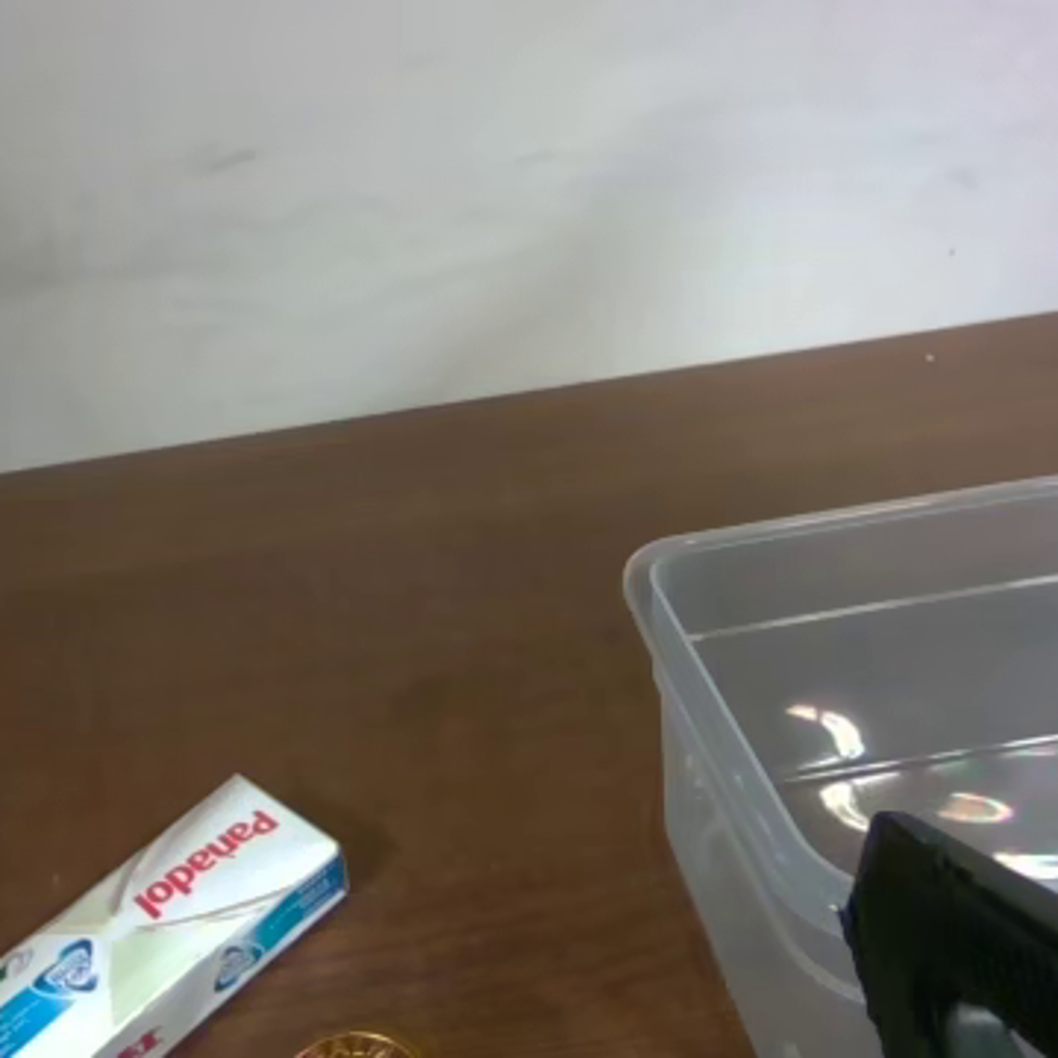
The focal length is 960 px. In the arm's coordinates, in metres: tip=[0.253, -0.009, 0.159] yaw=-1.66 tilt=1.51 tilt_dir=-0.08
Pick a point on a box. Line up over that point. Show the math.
Box: pixel (151, 950)
Where the gripper would land: below the picture
Error right in the picture ~ -0.084 m
Error up in the picture ~ 0.100 m
Picture right, in the arm's axes = (cos(yaw), sin(yaw)) = (cos(-1.66), sin(-1.66)) = (-0.089, -0.996)
Picture up, in the arm's axes = (-sin(yaw), cos(yaw)) = (0.996, -0.089)
Move = error right * picture right + error up * picture up = -0.084 * (-0.089, -0.996) + 0.100 * (0.996, -0.089) = (0.107, 0.075) m
Target = tip + move = (0.253, -0.009) + (0.107, 0.075) = (0.360, 0.066) m
Distance to move = sqrt(0.107**2 + 0.075**2) = 0.131 m
Lined up before the move (within 0.02 m)? 0.131 >= 0.02, so no
